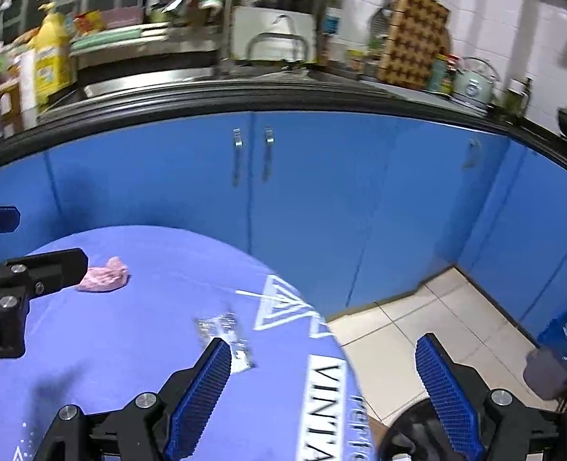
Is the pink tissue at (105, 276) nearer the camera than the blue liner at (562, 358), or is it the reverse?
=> the pink tissue
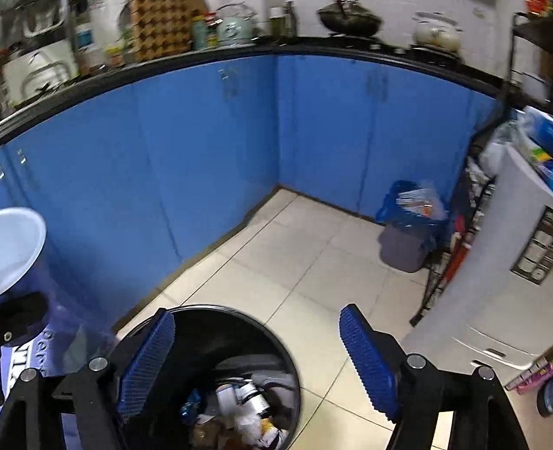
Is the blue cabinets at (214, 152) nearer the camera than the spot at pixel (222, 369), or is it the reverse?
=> the spot at pixel (222, 369)
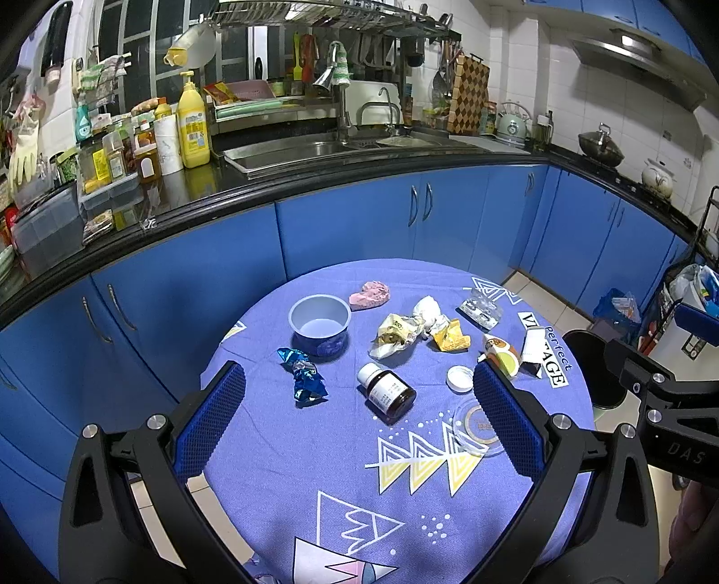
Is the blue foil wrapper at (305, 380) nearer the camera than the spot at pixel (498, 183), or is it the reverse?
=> the blue foil wrapper at (305, 380)
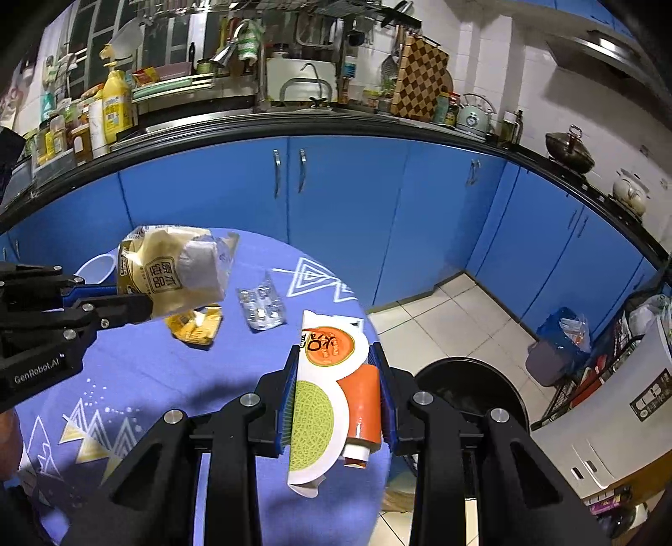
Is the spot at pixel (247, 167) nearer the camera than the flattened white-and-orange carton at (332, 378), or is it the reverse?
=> the flattened white-and-orange carton at (332, 378)
